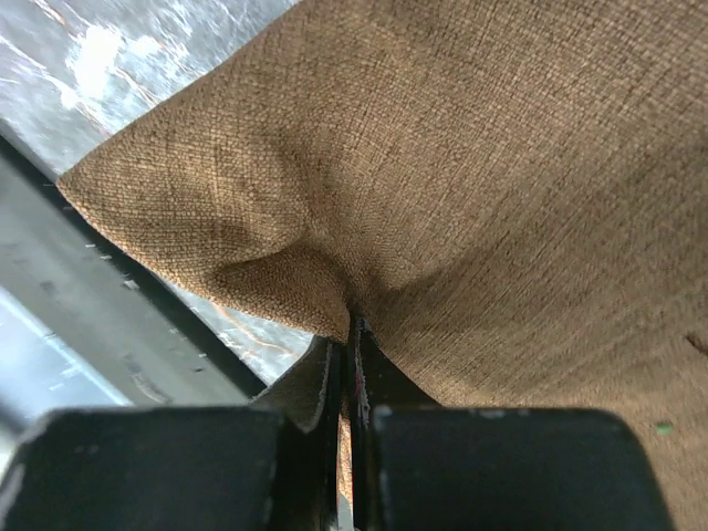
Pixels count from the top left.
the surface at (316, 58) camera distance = 0.089 meters.
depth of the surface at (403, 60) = 0.090 meters.
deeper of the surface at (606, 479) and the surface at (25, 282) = The surface at (25, 282).
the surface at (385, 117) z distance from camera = 0.098 meters.
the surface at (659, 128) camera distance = 0.083 meters.
